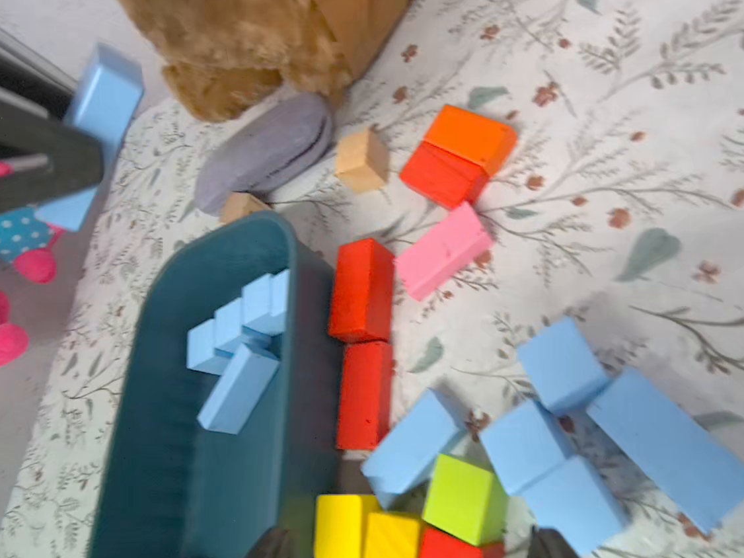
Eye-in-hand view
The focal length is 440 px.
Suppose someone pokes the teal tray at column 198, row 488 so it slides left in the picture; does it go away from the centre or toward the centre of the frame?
Away from the centre.
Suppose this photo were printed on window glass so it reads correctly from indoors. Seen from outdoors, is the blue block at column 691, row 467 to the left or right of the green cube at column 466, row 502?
Left.
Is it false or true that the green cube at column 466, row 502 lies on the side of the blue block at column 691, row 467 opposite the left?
False.
